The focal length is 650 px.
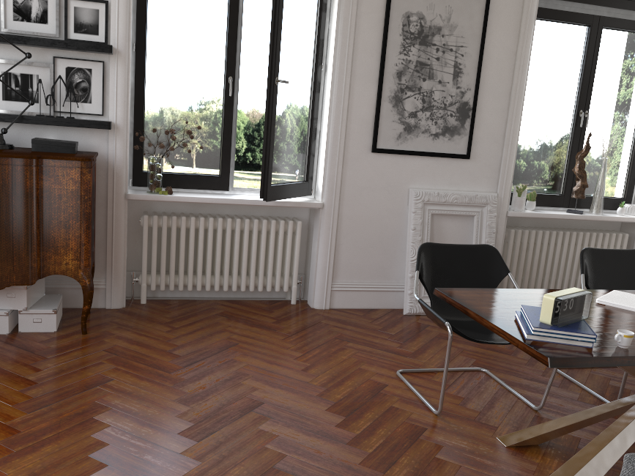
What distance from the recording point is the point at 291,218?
5681 millimetres

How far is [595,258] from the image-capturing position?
4.39m

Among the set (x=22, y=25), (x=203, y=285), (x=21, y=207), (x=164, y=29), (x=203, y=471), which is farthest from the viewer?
(x=203, y=285)

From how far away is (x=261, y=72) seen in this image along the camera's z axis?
8.28 metres

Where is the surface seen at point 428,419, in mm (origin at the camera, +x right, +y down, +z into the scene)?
(613, 1002, 3559)

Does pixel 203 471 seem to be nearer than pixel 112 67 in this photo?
Yes

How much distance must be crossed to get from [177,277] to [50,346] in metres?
1.36

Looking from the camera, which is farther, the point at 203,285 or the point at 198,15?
the point at 203,285

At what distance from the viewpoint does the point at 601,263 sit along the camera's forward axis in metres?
4.40

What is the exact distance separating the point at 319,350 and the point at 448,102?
7.78 ft

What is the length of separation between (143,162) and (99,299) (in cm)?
113

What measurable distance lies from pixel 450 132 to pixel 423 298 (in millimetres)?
1415

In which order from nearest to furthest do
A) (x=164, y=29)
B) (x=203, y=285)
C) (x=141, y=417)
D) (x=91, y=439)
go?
(x=91, y=439), (x=141, y=417), (x=164, y=29), (x=203, y=285)

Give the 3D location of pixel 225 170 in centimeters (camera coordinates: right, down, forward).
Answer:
(-76, -55, 532)

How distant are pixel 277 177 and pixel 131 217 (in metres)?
1.29

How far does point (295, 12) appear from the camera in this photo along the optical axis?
4.89 metres

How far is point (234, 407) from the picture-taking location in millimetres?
3503

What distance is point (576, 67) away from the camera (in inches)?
237

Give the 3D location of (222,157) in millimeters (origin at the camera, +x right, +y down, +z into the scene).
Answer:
(-776, -658, 5294)

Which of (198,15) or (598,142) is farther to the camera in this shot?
(598,142)

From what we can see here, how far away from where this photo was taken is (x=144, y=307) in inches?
202

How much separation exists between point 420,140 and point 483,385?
2194 mm

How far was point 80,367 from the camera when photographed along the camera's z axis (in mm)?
3845
